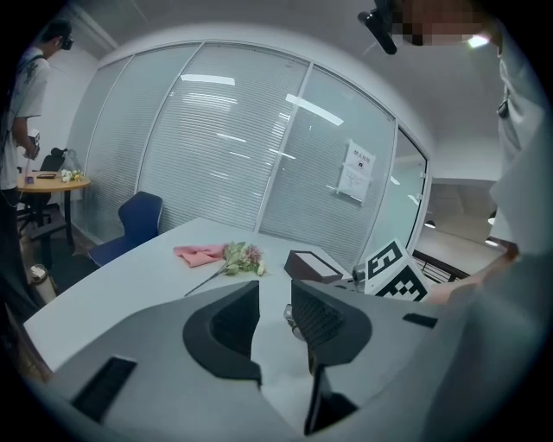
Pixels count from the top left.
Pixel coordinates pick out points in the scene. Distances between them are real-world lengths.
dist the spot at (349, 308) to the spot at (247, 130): 107.7 cm
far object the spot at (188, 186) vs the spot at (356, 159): the spot at (356, 159)
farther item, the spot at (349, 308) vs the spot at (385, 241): the spot at (385, 241)
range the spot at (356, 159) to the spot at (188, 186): 139.5 cm
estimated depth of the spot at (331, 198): 102.7 cm
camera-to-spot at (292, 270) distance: 51.9 cm
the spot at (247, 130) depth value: 83.5 cm
